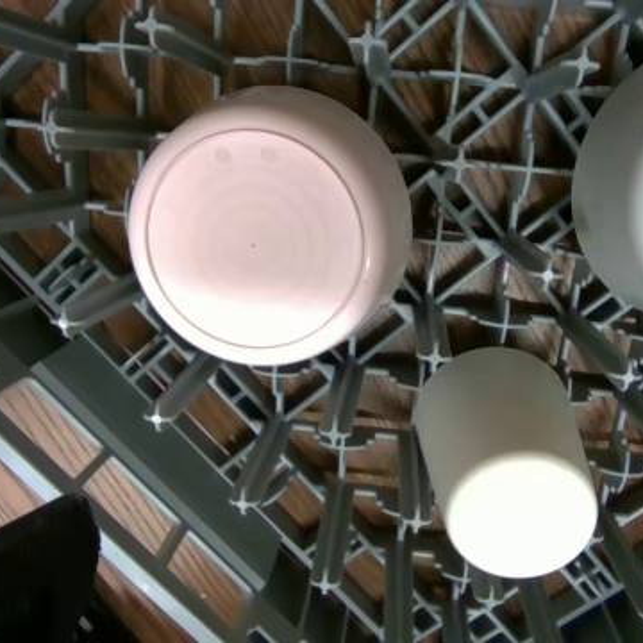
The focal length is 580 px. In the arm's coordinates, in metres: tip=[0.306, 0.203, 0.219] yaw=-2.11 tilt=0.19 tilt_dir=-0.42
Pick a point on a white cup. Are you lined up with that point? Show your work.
White cup: pixel (501, 440)
Going straight down, the gripper lands at: (382, 313)
Offset right in the picture ≈ 0.045 m
Offset up in the picture ≈ -0.041 m
Picture right, in the arm's axes = (cos(yaw), sin(yaw)) = (cos(-2.11), sin(-2.11)) = (-0.513, -0.858)
Picture up, in the arm's axes = (-sin(yaw), cos(yaw)) = (0.858, -0.513)
Move = offset right × picture right + offset up × picture up = 0.045 × (-0.513, -0.858) + (-0.041) × (0.858, -0.513) = (-0.058, -0.018) m
Goal = tip + move = (0.306, 0.203) + (-0.058, -0.018) = (0.248, 0.185) m
Length of the move = √((-0.058)² + (-0.018)²) = 0.061 m
Lined up (within 0.02 m)? 0.061 ≥ 0.02, so no
